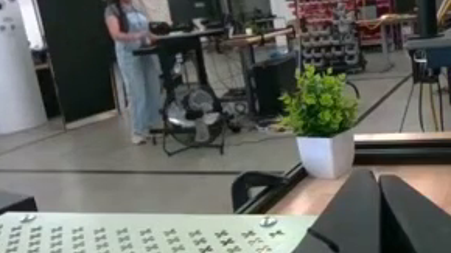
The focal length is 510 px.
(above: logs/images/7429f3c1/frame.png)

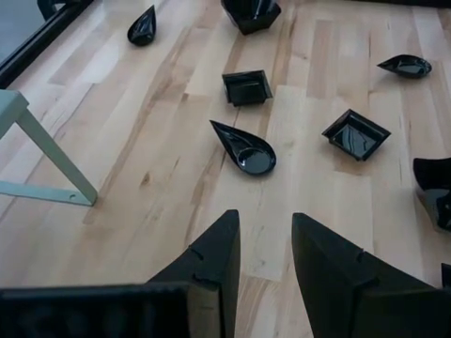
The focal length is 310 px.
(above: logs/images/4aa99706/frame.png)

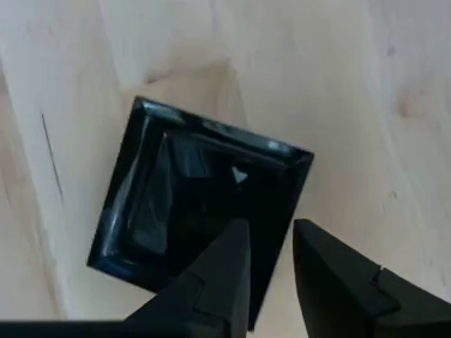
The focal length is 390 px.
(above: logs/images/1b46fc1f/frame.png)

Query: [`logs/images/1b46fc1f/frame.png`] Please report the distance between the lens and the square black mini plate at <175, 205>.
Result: 0.14 m.
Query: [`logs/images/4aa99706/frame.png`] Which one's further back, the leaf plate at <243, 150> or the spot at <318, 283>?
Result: The leaf plate at <243, 150>.
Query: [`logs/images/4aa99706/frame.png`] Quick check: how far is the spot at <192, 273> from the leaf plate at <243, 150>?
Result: 0.31 m.
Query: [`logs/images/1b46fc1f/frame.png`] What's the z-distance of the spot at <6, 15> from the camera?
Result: 0.15 m.
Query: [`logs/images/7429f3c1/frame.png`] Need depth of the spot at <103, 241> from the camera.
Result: 0.30 m.
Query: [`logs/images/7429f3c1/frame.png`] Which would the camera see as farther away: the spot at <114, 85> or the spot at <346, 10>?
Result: The spot at <114, 85>.
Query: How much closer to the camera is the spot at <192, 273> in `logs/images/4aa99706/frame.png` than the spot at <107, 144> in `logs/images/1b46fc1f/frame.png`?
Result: 0.09 m.
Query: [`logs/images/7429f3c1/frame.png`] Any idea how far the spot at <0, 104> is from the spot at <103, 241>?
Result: 5.22 m.
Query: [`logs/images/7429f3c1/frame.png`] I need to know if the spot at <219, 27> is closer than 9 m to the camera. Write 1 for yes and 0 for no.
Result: 1
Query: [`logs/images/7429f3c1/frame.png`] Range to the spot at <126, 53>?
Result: 4.37 m.
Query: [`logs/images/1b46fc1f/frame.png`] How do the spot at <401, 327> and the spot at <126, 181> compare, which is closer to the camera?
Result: The spot at <401, 327>.
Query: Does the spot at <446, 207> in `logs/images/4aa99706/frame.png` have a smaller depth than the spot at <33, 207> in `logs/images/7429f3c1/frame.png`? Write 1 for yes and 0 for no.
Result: 1
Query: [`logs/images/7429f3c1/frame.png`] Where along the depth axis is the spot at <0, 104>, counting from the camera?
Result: 5.14 m.
